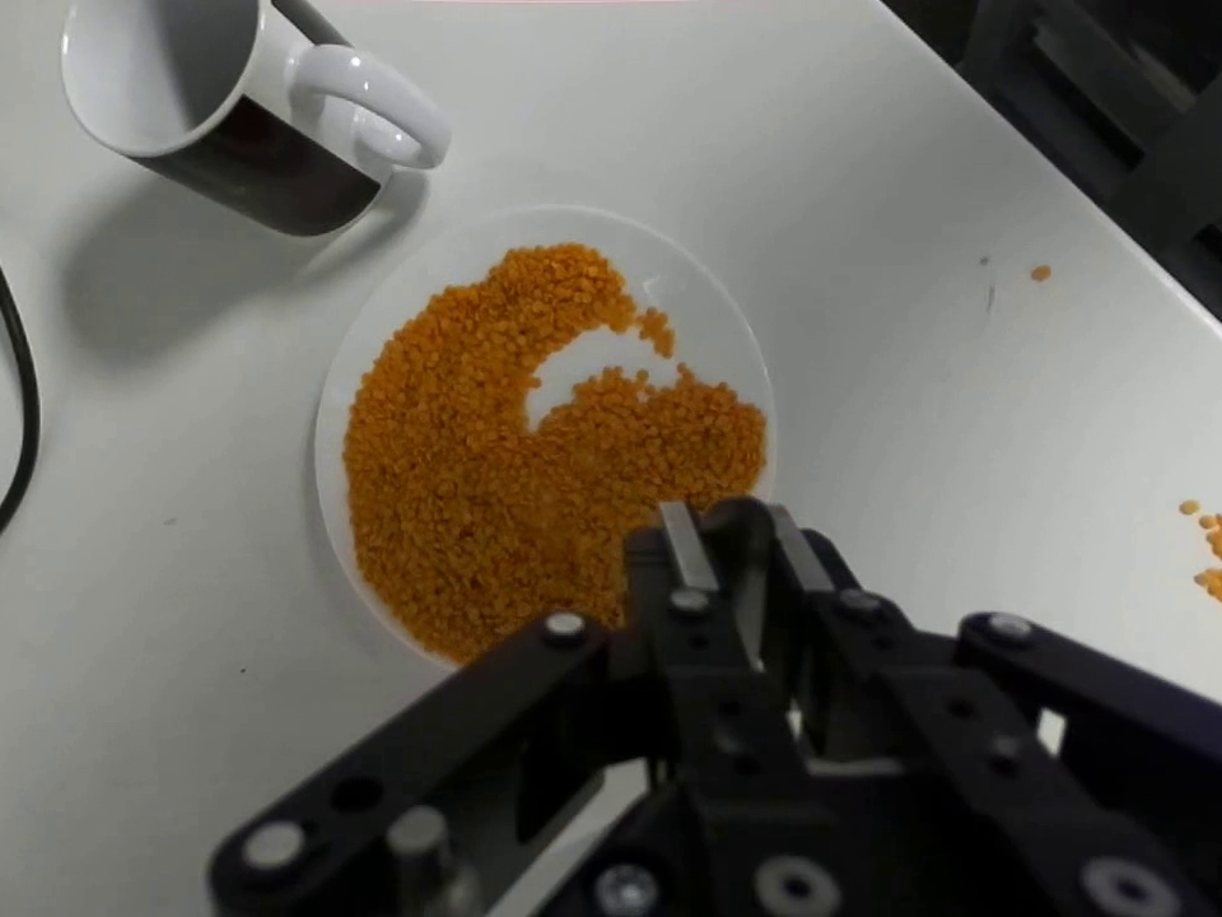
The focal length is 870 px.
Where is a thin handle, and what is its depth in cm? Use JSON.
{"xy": [336, 71], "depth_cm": 29.8}
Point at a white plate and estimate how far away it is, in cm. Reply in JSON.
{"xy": [670, 282], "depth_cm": 33.8}
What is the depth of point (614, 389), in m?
0.342
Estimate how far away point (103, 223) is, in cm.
43.1
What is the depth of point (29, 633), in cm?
43.0
